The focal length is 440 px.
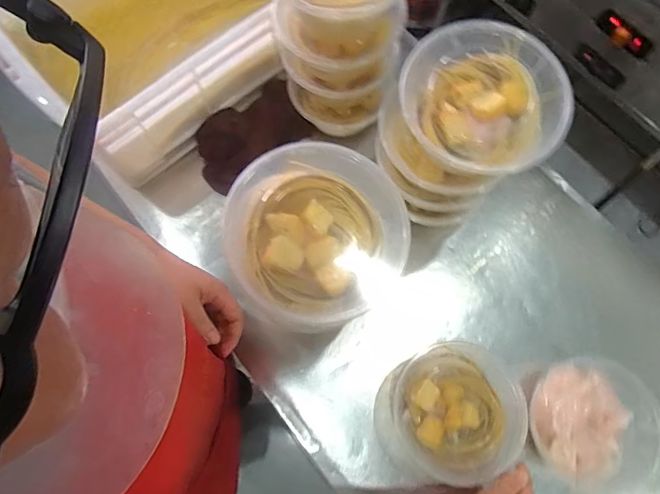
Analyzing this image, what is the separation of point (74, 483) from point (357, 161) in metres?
0.338

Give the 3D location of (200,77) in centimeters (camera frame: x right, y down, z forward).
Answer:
(-18.9, -24.7, 64.0)

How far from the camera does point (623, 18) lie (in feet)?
3.350

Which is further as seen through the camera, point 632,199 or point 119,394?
point 632,199

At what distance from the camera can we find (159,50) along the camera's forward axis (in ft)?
2.349

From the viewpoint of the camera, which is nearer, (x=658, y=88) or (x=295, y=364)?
(x=295, y=364)

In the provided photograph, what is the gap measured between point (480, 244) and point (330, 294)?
15.17 inches

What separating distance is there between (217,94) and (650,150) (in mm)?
1551

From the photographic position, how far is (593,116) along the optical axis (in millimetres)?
1619

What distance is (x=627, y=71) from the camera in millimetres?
1082

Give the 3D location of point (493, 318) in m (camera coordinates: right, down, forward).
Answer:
(0.254, 0.111, 0.683)

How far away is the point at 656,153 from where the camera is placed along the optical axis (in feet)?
4.995

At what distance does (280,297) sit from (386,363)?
13.06 inches

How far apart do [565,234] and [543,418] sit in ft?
0.992

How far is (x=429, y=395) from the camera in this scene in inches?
23.50

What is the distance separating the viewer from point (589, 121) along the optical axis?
1.640m

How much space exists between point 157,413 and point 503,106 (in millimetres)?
450

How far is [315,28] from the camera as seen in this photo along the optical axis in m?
0.564

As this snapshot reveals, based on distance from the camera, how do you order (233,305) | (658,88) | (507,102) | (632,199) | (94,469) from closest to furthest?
(94,469), (507,102), (233,305), (658,88), (632,199)

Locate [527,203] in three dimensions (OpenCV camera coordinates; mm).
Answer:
(328, -73, 727)

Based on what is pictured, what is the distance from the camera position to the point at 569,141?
67.28 inches

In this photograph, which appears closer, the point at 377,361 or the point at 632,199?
the point at 377,361

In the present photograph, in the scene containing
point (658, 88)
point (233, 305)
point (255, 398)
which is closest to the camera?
point (233, 305)
